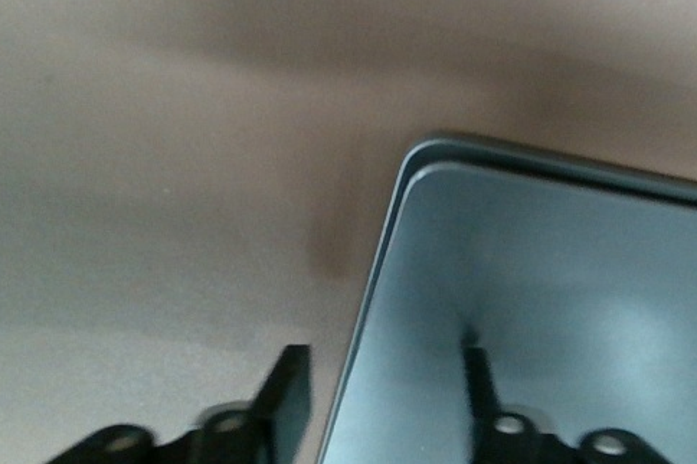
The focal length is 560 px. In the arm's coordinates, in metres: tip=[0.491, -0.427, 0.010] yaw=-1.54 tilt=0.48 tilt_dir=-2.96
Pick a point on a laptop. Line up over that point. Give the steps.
Laptop: pixel (691, 317)
Spot straight below the gripper: (383, 356)
Error right in the picture ≈ 0.097 m
Error up in the picture ≈ 0.005 m
Picture right, in the arm's axes = (cos(yaw), sin(yaw)) = (cos(-1.54), sin(-1.54)) = (0.031, -1.000)
Picture up, in the arm's axes = (-sin(yaw), cos(yaw)) = (1.000, 0.031)
Move = error right * picture right + error up * picture up = 0.097 * (0.031, -1.000) + 0.005 * (1.000, 0.031) = (0.008, -0.097) m
New position = tip + move = (0.491, -0.427) + (0.008, -0.097) = (0.499, -0.524) m
Distance to move = sqrt(0.008^2 + (-0.097)^2) = 0.097 m
Lined up before the move (within 0.02 m)? 0.097 >= 0.02, so no
